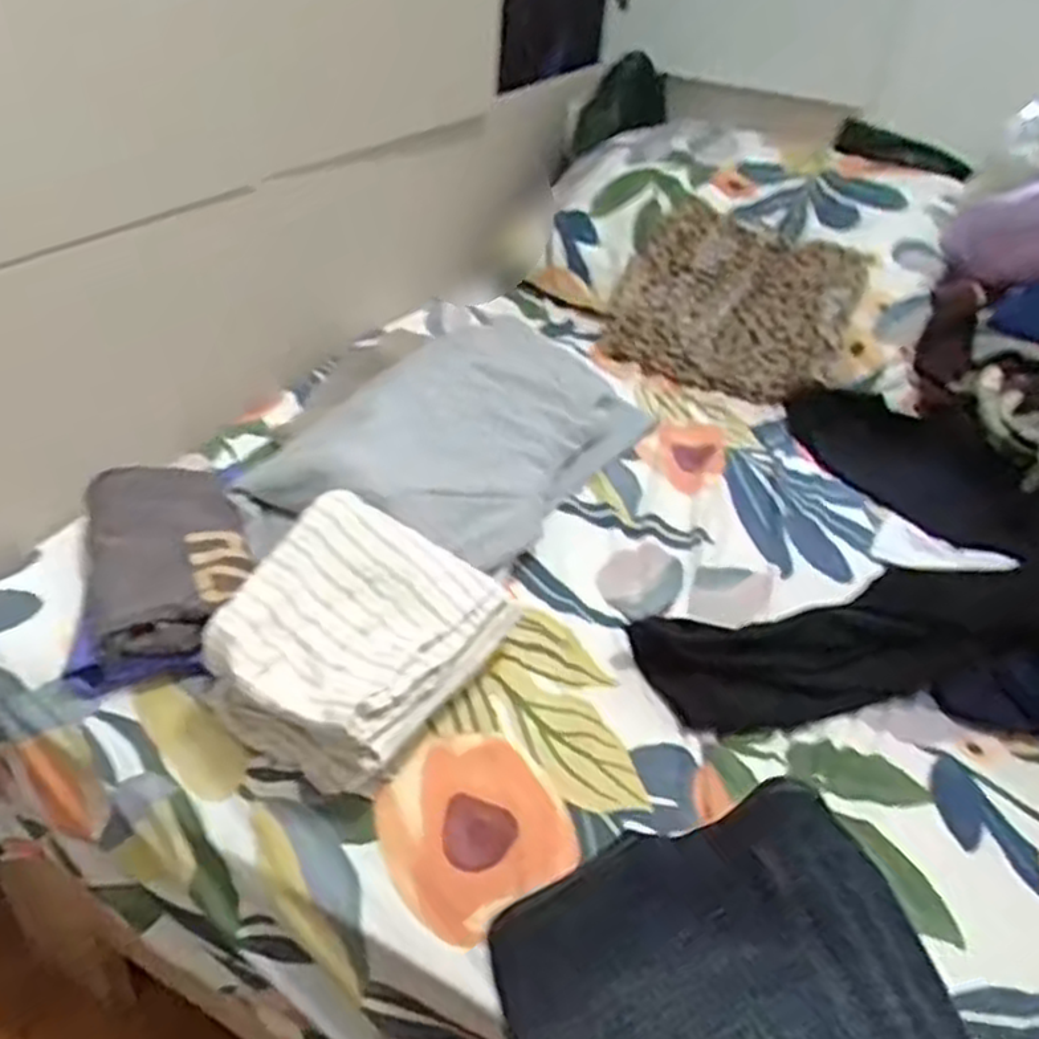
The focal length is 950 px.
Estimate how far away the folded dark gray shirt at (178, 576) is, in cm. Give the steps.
Opposite edges: (168, 467), (168, 657)
Real size ~ 16.3 cm
Apparent size = 657 - 467 = 190 px
Depth = focal length * real size / apparent size = 950 * 16.3 / 190 = 81.5 cm
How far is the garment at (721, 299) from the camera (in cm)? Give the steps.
Opposite edges: (621, 274), (865, 351)
Real size ~ 32.7 cm
Apparent size = sqrt((865 - 621)**2 + (351 - 274)**2) = 256 px
Depth = focal length * real size / apparent size = 950 * 32.7 / 256 = 121.3 cm
